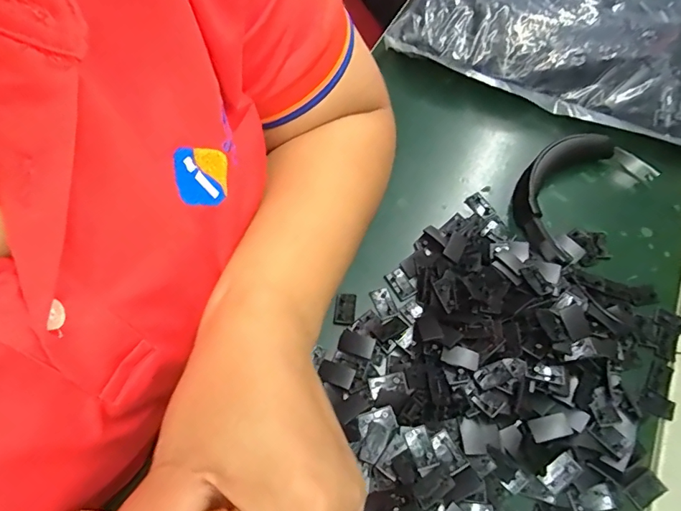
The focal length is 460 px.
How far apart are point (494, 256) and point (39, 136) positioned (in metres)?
0.317

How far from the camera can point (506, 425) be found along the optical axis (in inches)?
12.32

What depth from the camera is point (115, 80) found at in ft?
0.523

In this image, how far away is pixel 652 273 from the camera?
1.306ft

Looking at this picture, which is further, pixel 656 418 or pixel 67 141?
pixel 656 418

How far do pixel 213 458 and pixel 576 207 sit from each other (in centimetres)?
40.0

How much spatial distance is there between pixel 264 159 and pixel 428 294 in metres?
0.174

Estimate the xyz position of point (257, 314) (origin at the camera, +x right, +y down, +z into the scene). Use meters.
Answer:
(-0.034, 0.024, 0.184)

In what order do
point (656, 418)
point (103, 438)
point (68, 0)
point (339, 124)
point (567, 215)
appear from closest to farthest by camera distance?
point (68, 0)
point (103, 438)
point (339, 124)
point (656, 418)
point (567, 215)

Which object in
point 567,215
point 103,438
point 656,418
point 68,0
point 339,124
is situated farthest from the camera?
point 567,215

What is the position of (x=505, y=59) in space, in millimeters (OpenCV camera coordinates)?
(158, -189, 451)

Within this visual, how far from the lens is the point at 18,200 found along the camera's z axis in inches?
5.68

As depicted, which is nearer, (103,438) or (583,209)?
(103,438)

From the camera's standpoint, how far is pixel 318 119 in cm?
27.2

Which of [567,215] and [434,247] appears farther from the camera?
[567,215]

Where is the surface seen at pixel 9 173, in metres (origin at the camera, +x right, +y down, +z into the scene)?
(-0.105, -0.026, 0.141)

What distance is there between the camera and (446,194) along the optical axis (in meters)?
0.422

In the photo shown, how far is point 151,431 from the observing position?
212 millimetres

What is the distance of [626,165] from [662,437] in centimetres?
24.4

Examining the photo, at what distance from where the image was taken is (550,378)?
320 millimetres

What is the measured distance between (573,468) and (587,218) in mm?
220

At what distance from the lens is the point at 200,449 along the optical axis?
0.475 ft

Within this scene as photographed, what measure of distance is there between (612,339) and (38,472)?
1.179 ft
